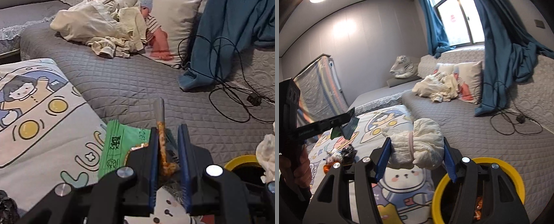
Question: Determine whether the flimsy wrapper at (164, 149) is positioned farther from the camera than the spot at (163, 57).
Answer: Nope

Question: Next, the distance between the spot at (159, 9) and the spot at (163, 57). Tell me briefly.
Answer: About 25.9 cm apart.

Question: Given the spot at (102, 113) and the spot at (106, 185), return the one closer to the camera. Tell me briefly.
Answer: It's the spot at (106, 185).

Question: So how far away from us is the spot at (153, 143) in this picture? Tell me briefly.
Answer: Approximately 10.6 cm.

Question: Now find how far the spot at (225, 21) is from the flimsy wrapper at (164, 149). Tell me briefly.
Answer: That's roughly 97.7 cm.

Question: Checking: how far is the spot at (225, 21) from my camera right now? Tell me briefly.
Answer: I'd say 85.9 cm.

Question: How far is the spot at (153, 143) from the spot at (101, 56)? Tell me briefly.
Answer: Estimated: 86.6 cm.

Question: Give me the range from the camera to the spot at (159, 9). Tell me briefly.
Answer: 94.2 cm from the camera.

